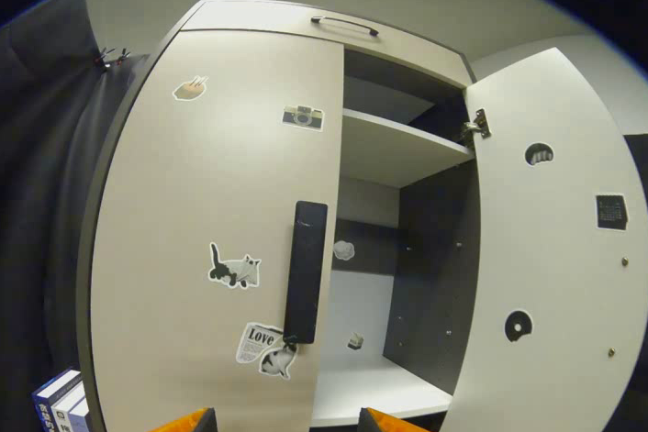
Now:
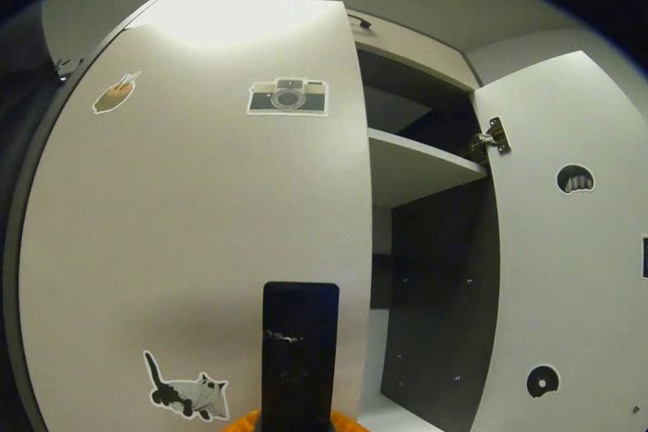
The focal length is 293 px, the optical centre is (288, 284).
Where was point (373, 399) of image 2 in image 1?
[372, 361]
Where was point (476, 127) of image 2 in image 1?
[466, 118]
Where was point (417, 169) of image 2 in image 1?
[419, 153]
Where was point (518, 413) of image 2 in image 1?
[498, 358]
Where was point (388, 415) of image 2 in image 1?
[383, 372]
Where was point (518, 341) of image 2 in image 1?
[494, 292]
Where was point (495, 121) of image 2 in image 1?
[480, 112]
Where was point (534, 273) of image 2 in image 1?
[507, 233]
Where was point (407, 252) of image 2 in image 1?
[410, 226]
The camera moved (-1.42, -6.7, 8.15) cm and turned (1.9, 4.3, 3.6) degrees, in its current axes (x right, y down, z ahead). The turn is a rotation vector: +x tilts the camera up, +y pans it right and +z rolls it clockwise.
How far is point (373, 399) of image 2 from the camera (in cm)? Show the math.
In image 1: (372, 361)
Lens distortion: too large to triangulate
Depth by eye ≈ 54.2 cm
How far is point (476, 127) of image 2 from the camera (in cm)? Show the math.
In image 1: (466, 118)
Lens distortion: too large to triangulate
Depth by eye ≈ 29.0 cm
